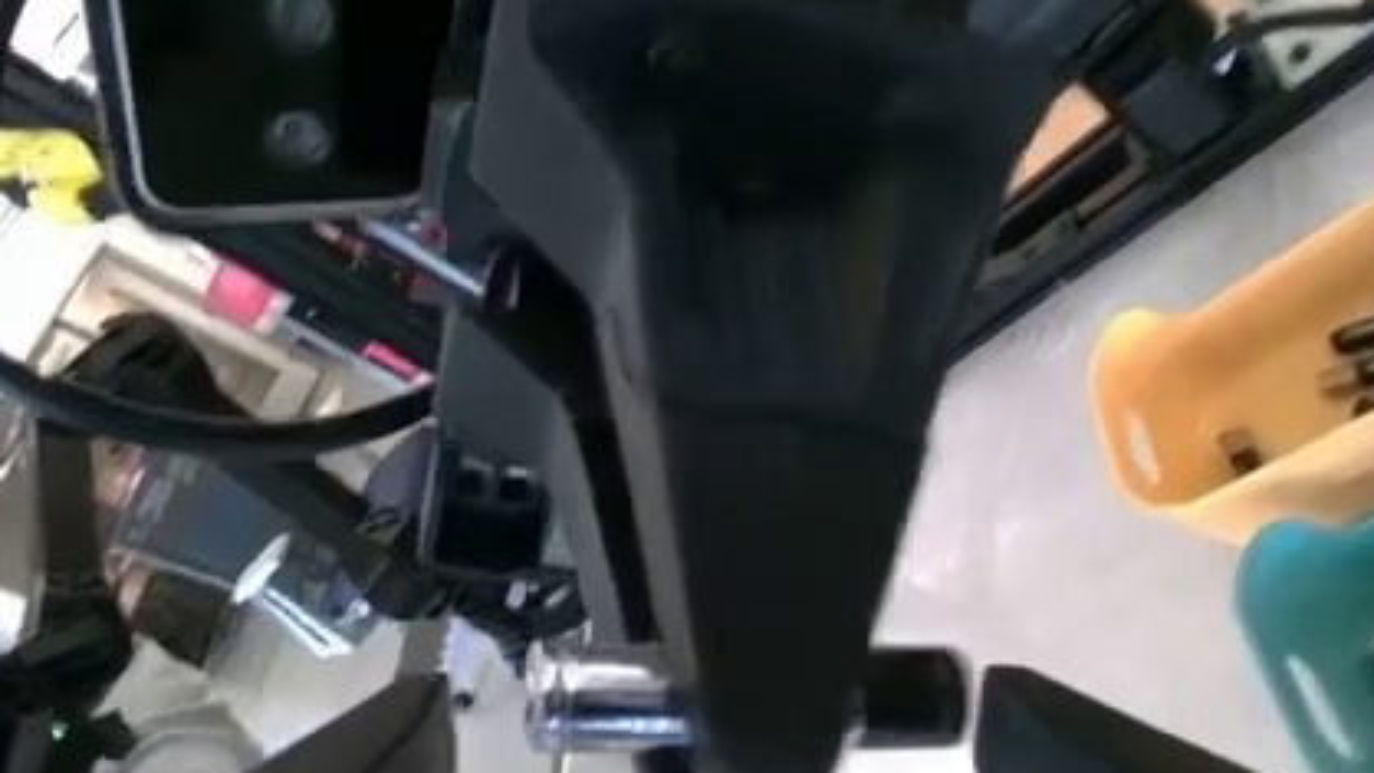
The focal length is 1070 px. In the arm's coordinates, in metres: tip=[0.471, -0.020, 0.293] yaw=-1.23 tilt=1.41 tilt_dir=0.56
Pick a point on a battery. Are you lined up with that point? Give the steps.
Battery: pixel (609, 708)
Where the gripper would land, going straight down: (727, 715)
Error right in the image ≈ -0.003 m
Error up in the image ≈ -0.005 m
Image right, in the arm's axes = (cos(yaw), sin(yaw)) = (cos(-1.23), sin(-1.23)) = (0.334, -0.942)
Image up, in the arm's axes = (-sin(yaw), cos(yaw)) = (0.942, 0.334)
Move = error right × image right + error up × image up = -0.003 × (0.334, -0.942) + (-0.005) × (0.942, 0.334) = (-0.006, 0.001) m
Goal = tip + move = (0.471, -0.020) + (-0.006, 0.001) = (0.465, -0.019) m
Distance to move = √((-0.006)² + 0.001²) = 0.006 m
Lined up (within 0.02 m)? 0.006 < 0.02, so yes
